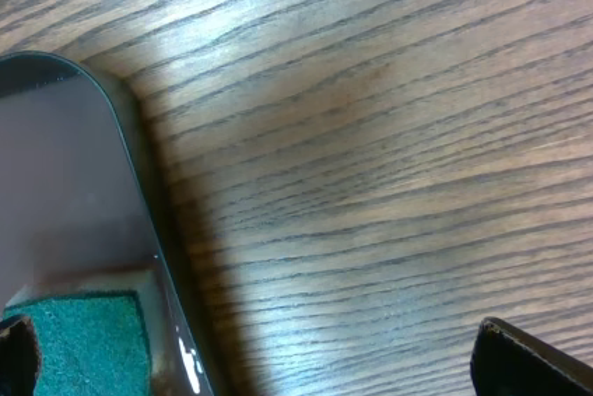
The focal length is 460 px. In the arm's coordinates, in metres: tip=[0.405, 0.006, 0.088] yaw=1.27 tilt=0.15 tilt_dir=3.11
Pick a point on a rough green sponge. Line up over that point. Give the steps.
Rough green sponge: pixel (94, 391)
Where the gripper would land: (263, 196)
Error right in the image ≈ -0.065 m
Error up in the image ≈ -0.073 m
Image right, in the arm's axes = (cos(yaw), sin(yaw)) = (cos(1.27), sin(1.27)) = (0.296, 0.955)
Image up, in the arm's axes = (-sin(yaw), cos(yaw)) = (-0.955, 0.296)
Move = error right × image right + error up × image up = -0.065 × (0.296, 0.955) + (-0.073) × (-0.955, 0.296) = (0.050, -0.084) m
Target = tip + move = (0.405, 0.006) + (0.050, -0.084) = (0.455, -0.078) m
Distance to move = √(0.050² + (-0.084)²) = 0.098 m
Already lined up (within 0.02 m)? 0.098 ≥ 0.02, so no
